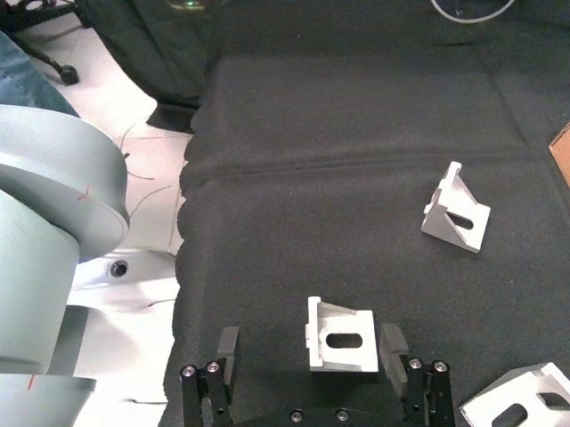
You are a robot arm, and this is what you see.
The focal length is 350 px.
Less than 8 centimeters from the camera: is that where the spot at pixel (475, 376) is?
A. No
B. Yes
-> A
From the camera, how far is the spot at pixel (254, 223)?
A. 26 centimeters
B. 71 centimeters
C. 15 centimeters
D. 43 centimeters
-> A
Less than 20 centimeters from the camera: is that where the spot at pixel (272, 170) is?
A. Yes
B. No
-> B
